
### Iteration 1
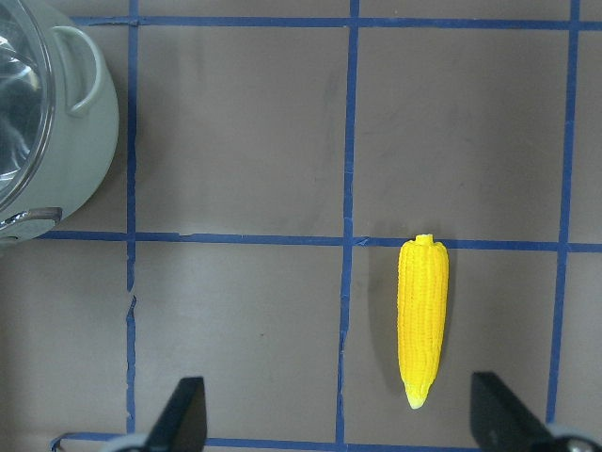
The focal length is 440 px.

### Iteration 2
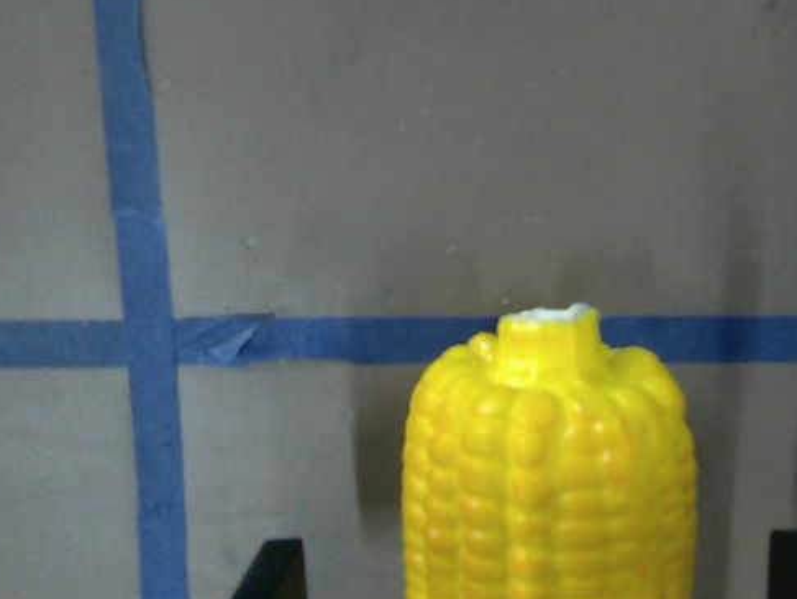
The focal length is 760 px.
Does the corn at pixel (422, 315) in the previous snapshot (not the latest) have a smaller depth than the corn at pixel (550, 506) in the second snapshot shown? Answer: No
